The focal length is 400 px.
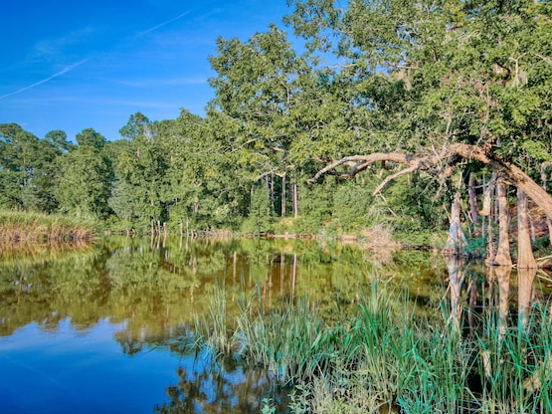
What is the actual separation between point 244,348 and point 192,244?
2668 cm

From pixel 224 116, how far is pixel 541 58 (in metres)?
9.22

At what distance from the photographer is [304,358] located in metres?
5.21

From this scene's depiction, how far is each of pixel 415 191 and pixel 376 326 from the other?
1817cm

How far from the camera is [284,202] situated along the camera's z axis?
47585 mm

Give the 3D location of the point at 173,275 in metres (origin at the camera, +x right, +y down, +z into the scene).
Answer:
(-3.96, 2.63, 15.44)

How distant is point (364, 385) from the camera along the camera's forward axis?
467 centimetres

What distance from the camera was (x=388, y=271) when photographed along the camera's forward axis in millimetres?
15076

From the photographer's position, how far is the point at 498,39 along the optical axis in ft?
30.2

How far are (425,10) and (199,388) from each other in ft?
40.8

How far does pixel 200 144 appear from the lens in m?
13.9

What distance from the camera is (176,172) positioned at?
43.8 metres

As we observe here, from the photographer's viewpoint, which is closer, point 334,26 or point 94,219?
point 334,26

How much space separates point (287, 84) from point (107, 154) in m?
55.2

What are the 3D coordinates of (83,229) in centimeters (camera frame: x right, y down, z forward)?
(-1458, 169, 3044)

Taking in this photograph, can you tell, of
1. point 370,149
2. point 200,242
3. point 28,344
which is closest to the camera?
point 28,344

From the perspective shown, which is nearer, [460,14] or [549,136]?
[549,136]

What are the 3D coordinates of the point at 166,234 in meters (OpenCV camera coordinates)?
(-12.40, 3.10, 45.35)

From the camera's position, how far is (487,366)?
168 inches

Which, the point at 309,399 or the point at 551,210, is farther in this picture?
the point at 551,210

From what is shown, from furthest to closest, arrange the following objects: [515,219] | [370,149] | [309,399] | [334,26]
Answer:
1. [515,219]
2. [334,26]
3. [370,149]
4. [309,399]

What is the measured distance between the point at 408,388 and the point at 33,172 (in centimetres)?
6177

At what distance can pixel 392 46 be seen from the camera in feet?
40.9
